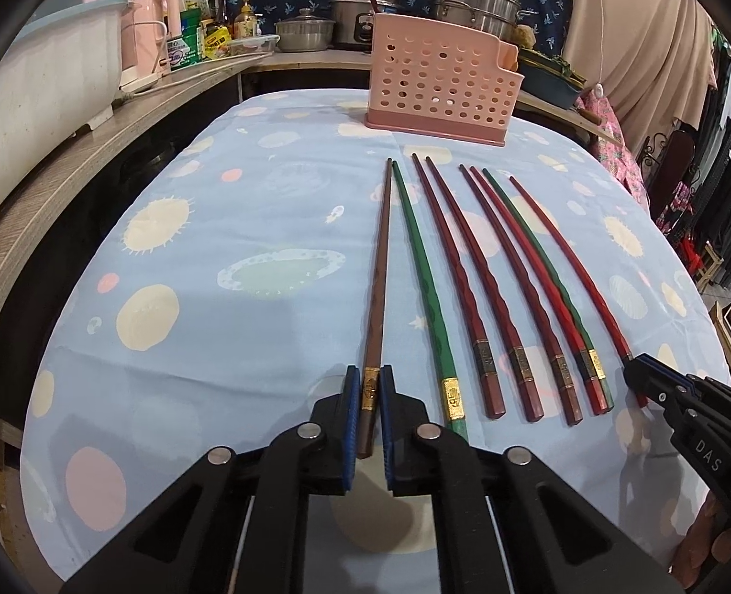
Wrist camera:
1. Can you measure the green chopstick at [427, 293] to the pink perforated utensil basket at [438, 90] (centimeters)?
26.1cm
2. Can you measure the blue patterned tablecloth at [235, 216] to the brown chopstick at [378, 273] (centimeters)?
11.1cm
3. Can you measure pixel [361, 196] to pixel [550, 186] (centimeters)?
22.0cm
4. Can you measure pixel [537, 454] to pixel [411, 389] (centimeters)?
7.1cm
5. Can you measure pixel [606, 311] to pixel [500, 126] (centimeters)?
26.7cm
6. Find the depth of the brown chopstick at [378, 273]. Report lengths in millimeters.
165mm
